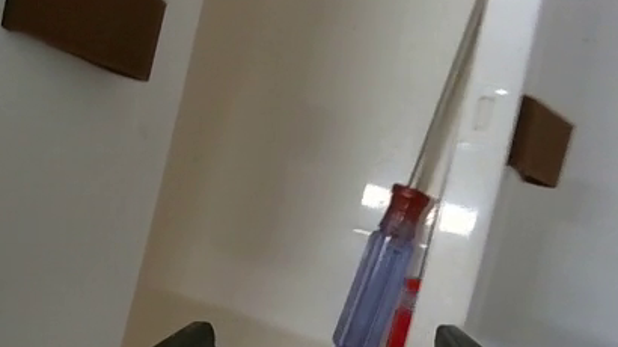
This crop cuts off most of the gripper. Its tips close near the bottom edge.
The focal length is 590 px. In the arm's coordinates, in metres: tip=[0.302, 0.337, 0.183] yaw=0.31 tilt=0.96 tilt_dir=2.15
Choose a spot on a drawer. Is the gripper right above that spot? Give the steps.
Drawer: at (287, 132)
Spot straight below the gripper: (387, 325)
Gap right in the image ~ -0.050 m
Gap up in the image ~ 0.076 m
Image right, in the arm's axes = (cos(yaw), sin(yaw)) = (cos(0.31), sin(0.31)) = (0.952, 0.305)
Image up, in the arm's axes = (-sin(yaw), cos(yaw)) = (-0.305, 0.952)
Move = gap right * image right + gap up * image up = -0.050 * (0.952, 0.305) + 0.076 * (-0.305, 0.952) = (-0.071, 0.057) m
Goal = tip + move = (0.302, 0.337) + (-0.071, 0.057) = (0.231, 0.394) m
Length of the move = sqrt((-0.071)**2 + 0.057**2) = 0.091 m
Lined up (within 0.02 m)? 0.091 >= 0.02, so no
